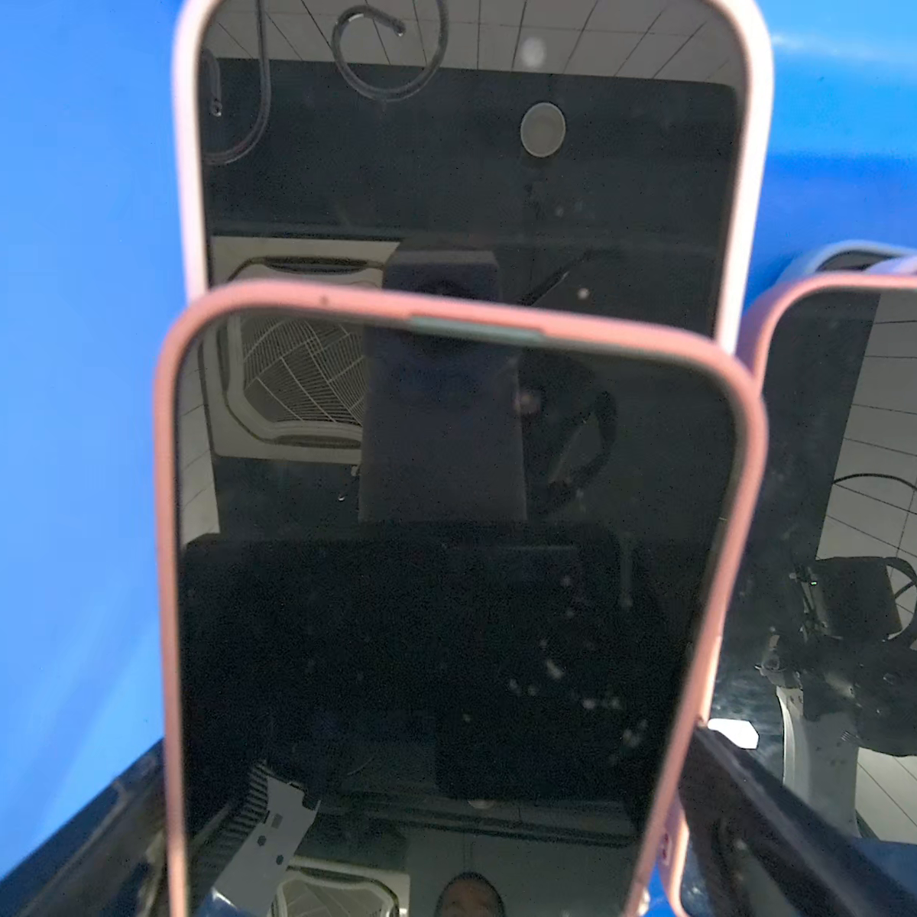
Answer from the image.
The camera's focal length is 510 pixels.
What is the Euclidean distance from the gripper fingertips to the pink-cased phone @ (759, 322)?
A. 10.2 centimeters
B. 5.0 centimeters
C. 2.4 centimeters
A

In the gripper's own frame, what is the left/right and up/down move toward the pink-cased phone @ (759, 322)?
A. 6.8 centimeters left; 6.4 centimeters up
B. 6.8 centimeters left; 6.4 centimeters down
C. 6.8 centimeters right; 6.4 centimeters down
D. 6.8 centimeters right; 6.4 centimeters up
D

